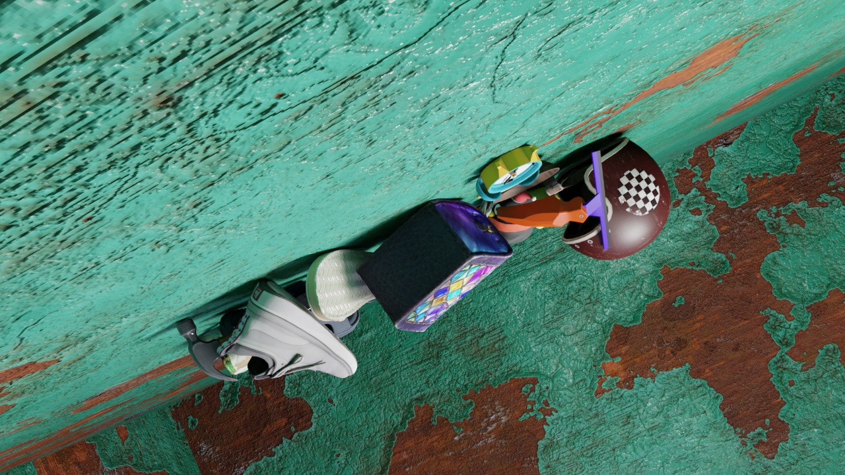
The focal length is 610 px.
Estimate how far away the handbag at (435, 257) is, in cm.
99.1
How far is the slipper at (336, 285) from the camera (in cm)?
97.4
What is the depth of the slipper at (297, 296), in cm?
106.6
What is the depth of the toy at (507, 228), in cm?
114.9
